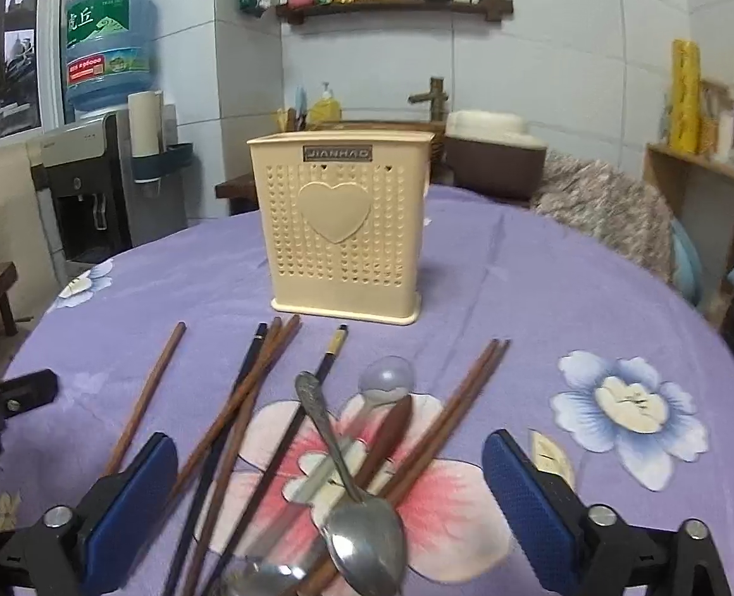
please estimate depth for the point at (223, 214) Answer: 1064 millimeters
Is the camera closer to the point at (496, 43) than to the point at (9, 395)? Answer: no
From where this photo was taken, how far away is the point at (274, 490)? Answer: 183 millimeters
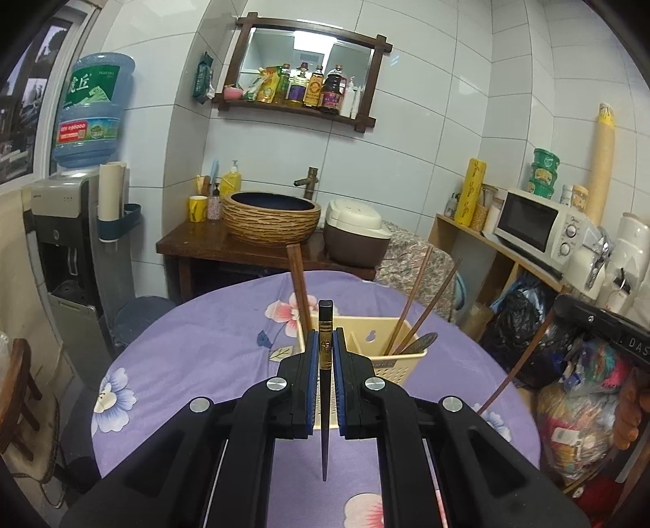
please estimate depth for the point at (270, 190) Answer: 1141 millimeters
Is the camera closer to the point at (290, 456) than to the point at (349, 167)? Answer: yes
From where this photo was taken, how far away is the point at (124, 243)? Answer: 703 millimeters
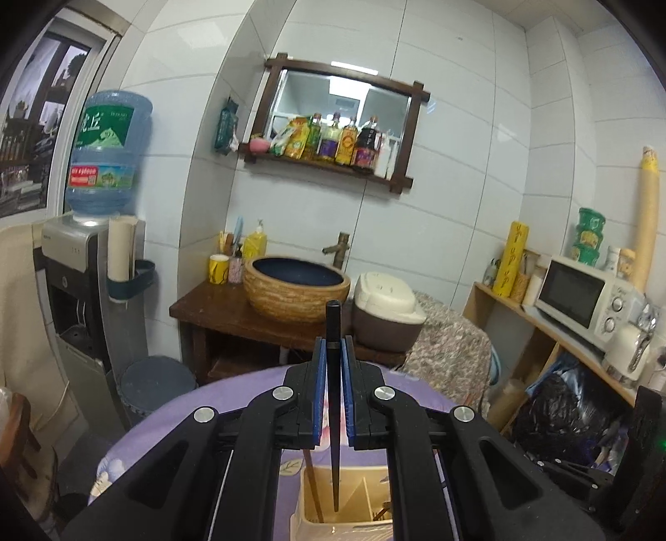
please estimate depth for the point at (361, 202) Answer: 1092 millimeters
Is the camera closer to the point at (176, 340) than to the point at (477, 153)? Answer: yes
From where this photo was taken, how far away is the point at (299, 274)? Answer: 1030 millimeters
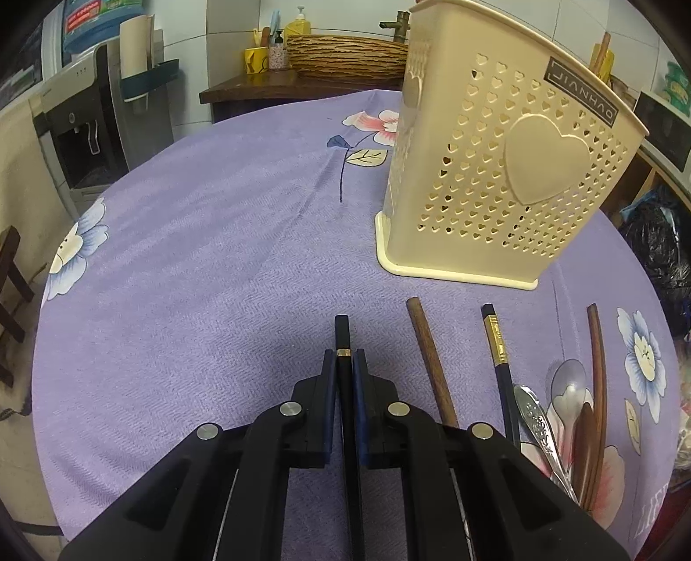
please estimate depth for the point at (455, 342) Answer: 141 millimeters
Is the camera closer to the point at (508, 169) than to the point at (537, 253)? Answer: yes
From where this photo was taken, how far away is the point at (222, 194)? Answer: 200 millimeters
